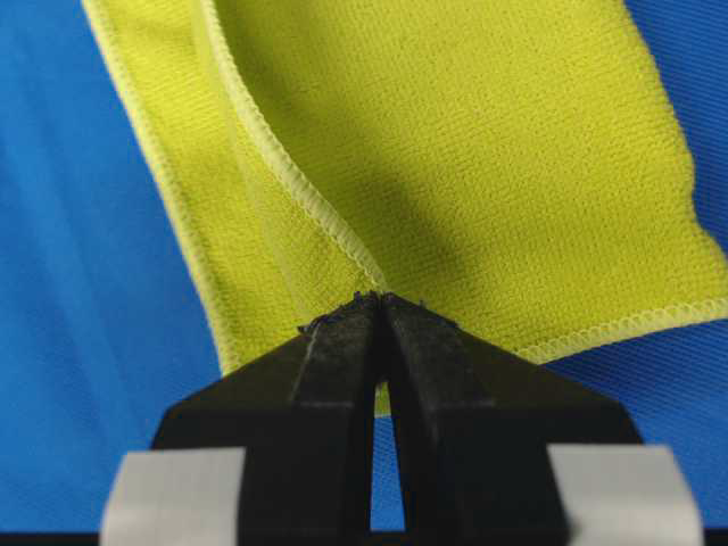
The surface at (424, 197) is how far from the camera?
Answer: approx. 0.20 m
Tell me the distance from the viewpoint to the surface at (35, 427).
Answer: approx. 0.23 m
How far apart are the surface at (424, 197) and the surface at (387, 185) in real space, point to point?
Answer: approx. 0.01 m
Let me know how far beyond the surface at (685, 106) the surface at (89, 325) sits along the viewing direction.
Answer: approx. 0.03 m
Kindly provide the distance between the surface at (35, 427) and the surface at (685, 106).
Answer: approx. 0.21 m
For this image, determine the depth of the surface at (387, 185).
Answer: approx. 0.20 m
